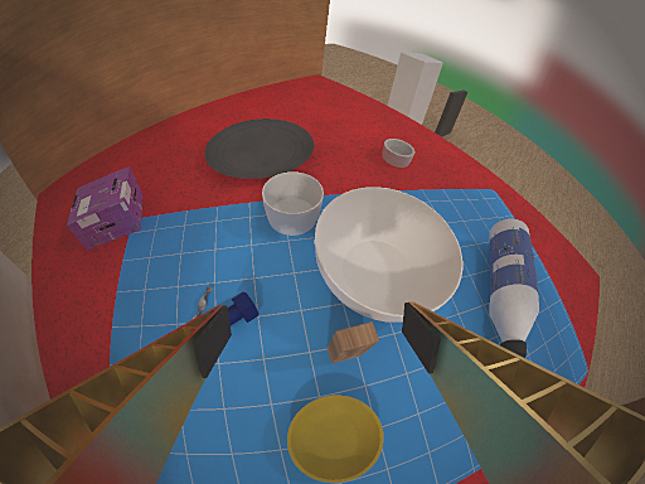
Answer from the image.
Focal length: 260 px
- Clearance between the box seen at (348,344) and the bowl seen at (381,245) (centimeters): 0.8
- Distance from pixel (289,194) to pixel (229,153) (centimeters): 13.9
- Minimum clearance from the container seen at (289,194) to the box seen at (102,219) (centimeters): 16.4
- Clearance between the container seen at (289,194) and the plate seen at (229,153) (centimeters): 3.0
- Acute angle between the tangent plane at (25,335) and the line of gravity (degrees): 0
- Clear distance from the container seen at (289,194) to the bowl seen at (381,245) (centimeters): 1.6
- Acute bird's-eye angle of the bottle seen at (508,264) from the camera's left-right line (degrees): 68
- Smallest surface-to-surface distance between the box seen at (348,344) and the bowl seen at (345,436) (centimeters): 2.9
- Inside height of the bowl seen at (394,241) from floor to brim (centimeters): 5.3
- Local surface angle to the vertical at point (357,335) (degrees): 90
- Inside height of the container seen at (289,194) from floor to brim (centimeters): 3.8
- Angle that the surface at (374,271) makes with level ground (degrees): 0
